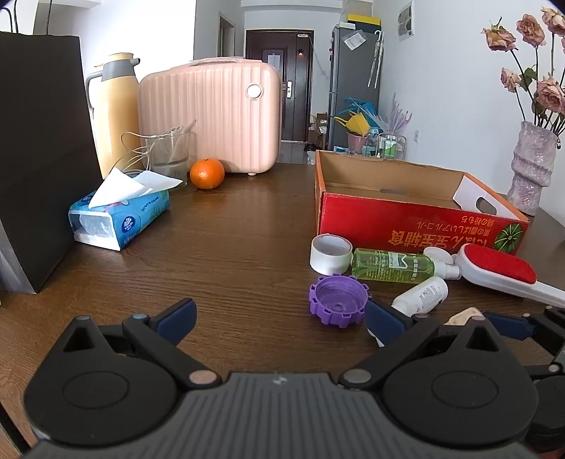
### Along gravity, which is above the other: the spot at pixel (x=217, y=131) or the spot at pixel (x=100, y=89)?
The spot at pixel (x=100, y=89).

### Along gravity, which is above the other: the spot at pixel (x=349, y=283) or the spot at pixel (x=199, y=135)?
The spot at pixel (x=199, y=135).

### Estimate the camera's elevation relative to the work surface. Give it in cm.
17.6 centimeters.

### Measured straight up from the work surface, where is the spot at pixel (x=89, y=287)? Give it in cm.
0.0 centimeters.

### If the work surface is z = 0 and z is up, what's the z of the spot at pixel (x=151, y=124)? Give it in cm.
12.3 centimeters.

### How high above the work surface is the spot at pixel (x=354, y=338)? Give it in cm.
0.0 centimeters.

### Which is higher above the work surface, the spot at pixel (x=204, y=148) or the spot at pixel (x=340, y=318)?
The spot at pixel (x=204, y=148).

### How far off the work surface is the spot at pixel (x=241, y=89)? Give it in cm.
18.1 centimeters.

